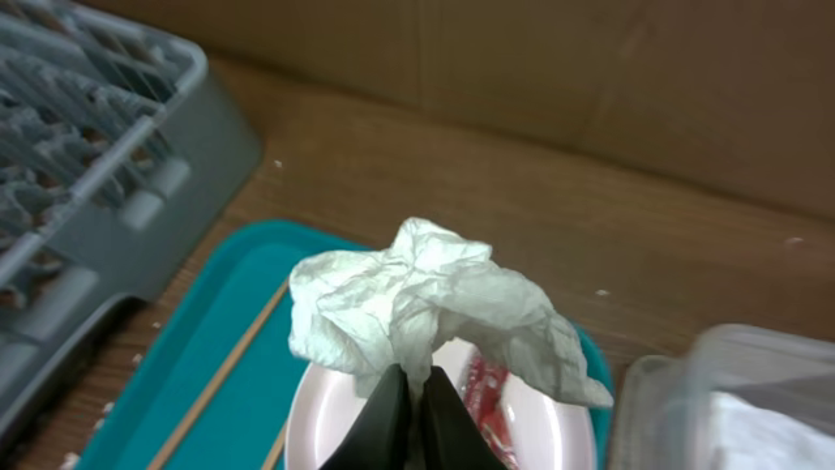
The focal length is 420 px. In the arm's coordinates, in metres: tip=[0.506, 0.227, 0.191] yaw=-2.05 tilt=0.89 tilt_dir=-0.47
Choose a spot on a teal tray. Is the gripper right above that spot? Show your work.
Teal tray: pixel (227, 443)
Where the gripper would land: (418, 424)
Error right in the image ≈ -0.124 m
Error up in the image ≈ -0.011 m
Image right, in the arm's axes = (cos(yaw), sin(yaw)) = (cos(-2.05), sin(-2.05)) = (-0.461, -0.887)
Image up, in the arm's axes = (-sin(yaw), cos(yaw)) = (0.887, -0.461)
Move = error right · image right + error up · image up = -0.124 · (-0.461, -0.887) + (-0.011) · (0.887, -0.461) = (0.047, 0.115) m
Goal = tip + move = (0.506, 0.227) + (0.047, 0.115) = (0.553, 0.342) m
Length of the move = √(0.047² + 0.115²) = 0.124 m
Lined up (within 0.02 m)? 0.124 ≥ 0.02, so no
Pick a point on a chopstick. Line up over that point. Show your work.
Chopstick: pixel (239, 350)
Where the gripper would land: (418, 424)
Error right in the image ≈ -0.126 m
Error up in the image ≈ 0.047 m
Image right, in the arm's axes = (cos(yaw), sin(yaw)) = (cos(-2.05), sin(-2.05)) = (-0.461, -0.887)
Image up, in the arm's axes = (-sin(yaw), cos(yaw)) = (0.887, -0.461)
Move = error right · image right + error up · image up = -0.126 · (-0.461, -0.887) + 0.047 · (0.887, -0.461) = (0.100, 0.090) m
Goal = tip + move = (0.506, 0.227) + (0.100, 0.090) = (0.606, 0.317) m
Length of the move = √(0.100² + 0.090²) = 0.135 m
Lined up to begin with (within 0.02 m)? 0.135 ≥ 0.02, so no
